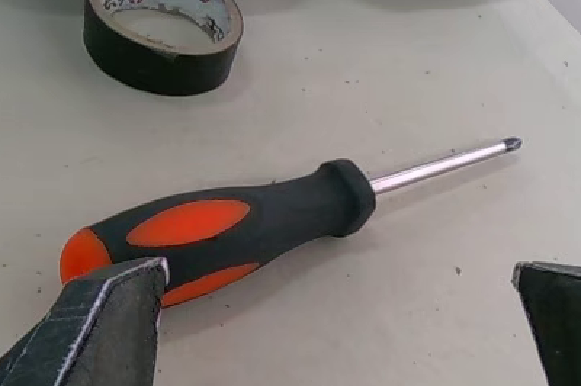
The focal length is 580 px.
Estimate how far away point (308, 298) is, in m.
0.173
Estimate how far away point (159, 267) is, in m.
0.105
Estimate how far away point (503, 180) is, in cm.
23.9
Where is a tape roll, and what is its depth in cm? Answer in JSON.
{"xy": [148, 64], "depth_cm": 18.3}
